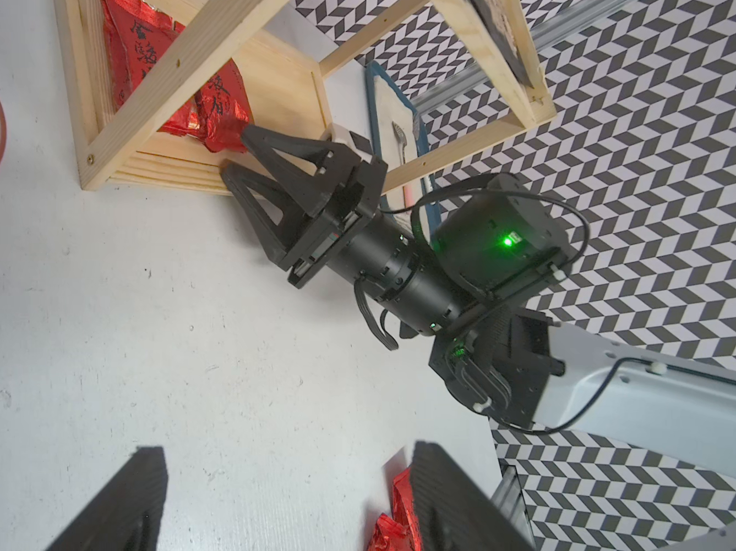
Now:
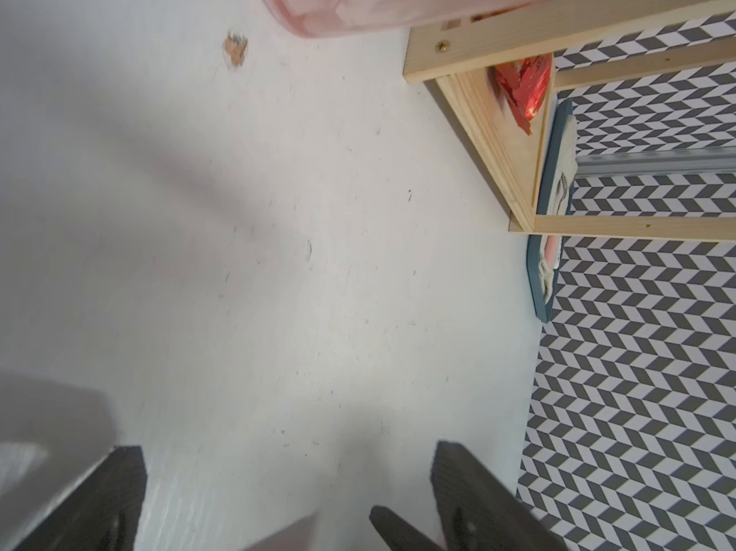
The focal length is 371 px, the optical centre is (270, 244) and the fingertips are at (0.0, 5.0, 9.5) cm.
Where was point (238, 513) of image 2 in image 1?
out of view
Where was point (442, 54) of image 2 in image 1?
[94, 165]
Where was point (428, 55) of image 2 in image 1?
[87, 168]
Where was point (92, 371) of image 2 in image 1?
out of view
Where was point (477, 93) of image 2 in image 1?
[169, 153]
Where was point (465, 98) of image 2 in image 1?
[152, 169]
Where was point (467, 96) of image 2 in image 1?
[153, 167]
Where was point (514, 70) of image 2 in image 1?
[183, 117]
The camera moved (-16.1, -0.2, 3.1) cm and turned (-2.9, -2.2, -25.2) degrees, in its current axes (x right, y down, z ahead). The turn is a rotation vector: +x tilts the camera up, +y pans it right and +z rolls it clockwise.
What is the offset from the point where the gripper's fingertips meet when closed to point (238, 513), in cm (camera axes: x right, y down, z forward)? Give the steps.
In image 1: out of view, so can't triangulate
Depth by eye ~ 14.3 cm
Right of the camera ~ -1.3 cm
Down from the camera ~ 9.7 cm
Offset = (right, down, depth) - fingertips = (-1.3, 9.7, 14.3) - (0.0, 5.0, 9.5) = (-1.3, 4.7, 4.8) cm
If I closed now, would that point be between the fingertips? no
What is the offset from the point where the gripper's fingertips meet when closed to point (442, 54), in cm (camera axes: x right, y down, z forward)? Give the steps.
In image 1: (94, 165)
Lens distortion: small
Corrected for the turn = (94, 165) rotated by (2.9, 2.2, 25.2) degrees = (162, 82)
Shift in x = 162 - 442 = -280 px
Pixels from centre = 162 - 270 = -108 px
Depth = (focal length * move right - pixels from centre * move ahead) / shift = (371 * (-16.1) - (-108) * 3.1) / (-280) = (-5973.1 - (-334.8)) / (-280) = -5638.3 / (-280) = 20.1 cm
Right of the camera ~ 9.3 cm
Down from the camera ~ -9.7 cm
Offset = (right, down, depth) - fingertips = (9.3, -9.7, 20.1) - (0.0, 5.0, 9.5) = (9.3, -14.7, 10.6) cm
If I closed now, would that point be between the fingertips? no
